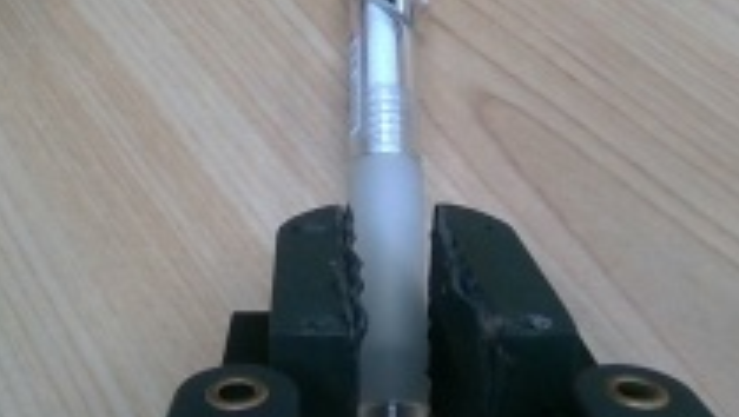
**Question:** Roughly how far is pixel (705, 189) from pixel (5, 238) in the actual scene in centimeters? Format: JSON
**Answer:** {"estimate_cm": 11.4}

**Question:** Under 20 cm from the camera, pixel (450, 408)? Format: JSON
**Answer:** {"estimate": true}

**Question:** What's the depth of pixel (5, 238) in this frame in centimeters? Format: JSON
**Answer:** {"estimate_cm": 12.4}

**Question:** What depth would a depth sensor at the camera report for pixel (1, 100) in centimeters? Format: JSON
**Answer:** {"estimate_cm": 14.0}

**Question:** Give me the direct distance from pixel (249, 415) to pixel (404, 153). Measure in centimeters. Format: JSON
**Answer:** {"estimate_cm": 5.4}

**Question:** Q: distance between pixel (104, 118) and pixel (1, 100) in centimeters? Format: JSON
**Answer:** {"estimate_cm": 2.1}

